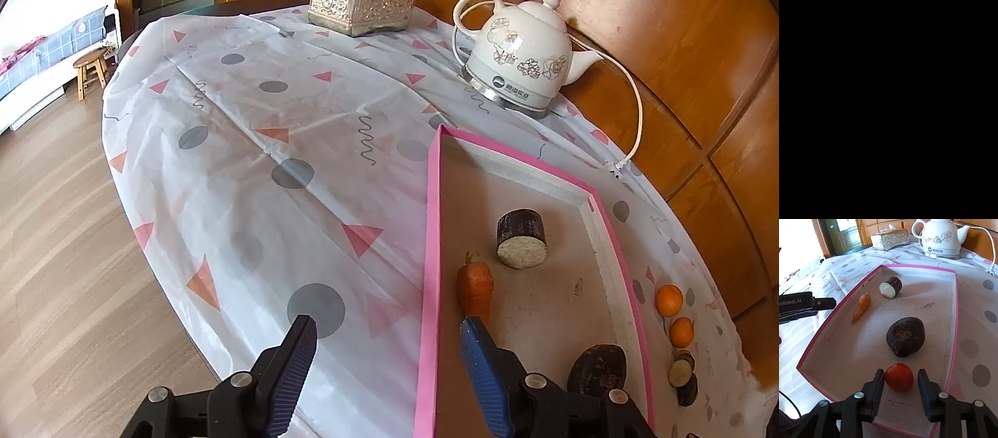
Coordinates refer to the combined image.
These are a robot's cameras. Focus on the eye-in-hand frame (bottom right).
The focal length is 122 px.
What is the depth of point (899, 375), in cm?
11.0
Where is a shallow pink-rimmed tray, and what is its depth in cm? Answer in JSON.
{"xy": [956, 312], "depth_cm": 14.9}
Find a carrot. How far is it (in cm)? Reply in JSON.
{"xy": [862, 308], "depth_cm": 19.6}
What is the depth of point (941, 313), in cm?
18.5
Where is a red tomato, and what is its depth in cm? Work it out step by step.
Pixel: (899, 377)
Edge pixels: (887, 384), (912, 372)
Span in the image = √((912 - 887)² + (384 - 372)²) = 28 px
Actual span ≈ 2.7 cm
Depth = focal length × actual span / span in the image = 122 × 2.7 / 28 = 11.8 cm
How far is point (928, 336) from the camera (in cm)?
16.3
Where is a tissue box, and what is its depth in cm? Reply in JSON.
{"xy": [890, 239], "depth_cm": 43.3}
